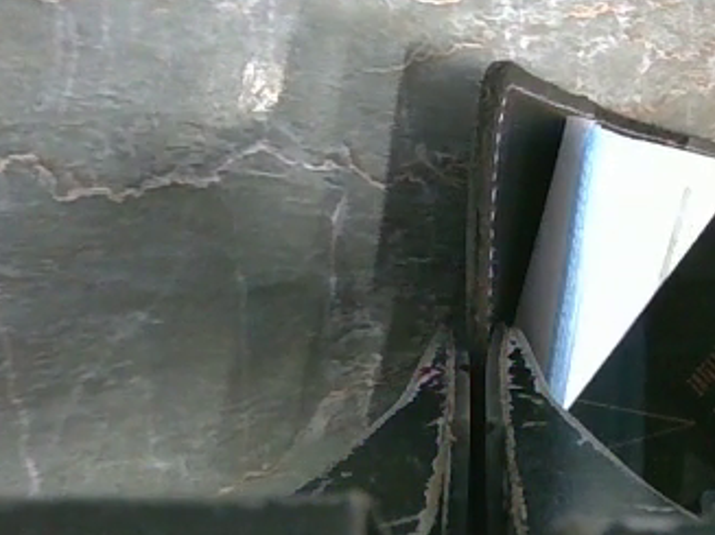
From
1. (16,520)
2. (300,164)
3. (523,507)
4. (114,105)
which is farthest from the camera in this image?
(300,164)

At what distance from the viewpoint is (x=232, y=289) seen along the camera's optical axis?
0.441 ft

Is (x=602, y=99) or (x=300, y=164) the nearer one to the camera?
(x=300, y=164)

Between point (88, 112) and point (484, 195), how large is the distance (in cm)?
6.1

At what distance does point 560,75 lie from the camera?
0.173 meters

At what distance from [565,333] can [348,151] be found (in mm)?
48

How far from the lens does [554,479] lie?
83mm

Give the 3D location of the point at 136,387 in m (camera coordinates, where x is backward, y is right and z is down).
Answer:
(-0.128, -0.031, 0.017)

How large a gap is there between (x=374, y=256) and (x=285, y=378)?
0.026 m

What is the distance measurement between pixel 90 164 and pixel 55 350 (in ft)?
0.081

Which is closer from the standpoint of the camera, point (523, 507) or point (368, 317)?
point (523, 507)

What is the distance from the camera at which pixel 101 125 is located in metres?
0.114

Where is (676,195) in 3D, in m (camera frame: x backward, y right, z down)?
(-0.188, 0.073, -0.017)

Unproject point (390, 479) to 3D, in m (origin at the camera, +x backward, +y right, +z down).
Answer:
(-0.086, 0.003, 0.021)

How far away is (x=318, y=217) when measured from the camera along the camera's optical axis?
0.141 m

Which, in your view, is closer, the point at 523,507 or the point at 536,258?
the point at 523,507

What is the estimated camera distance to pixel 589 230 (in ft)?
0.478

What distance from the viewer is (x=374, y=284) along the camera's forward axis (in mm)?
154

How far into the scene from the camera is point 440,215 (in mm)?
161

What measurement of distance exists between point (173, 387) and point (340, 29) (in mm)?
60

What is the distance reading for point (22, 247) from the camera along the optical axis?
0.112 meters

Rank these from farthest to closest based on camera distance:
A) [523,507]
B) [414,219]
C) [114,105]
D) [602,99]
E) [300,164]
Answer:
[602,99], [414,219], [300,164], [114,105], [523,507]

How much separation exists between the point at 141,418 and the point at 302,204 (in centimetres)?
4.0
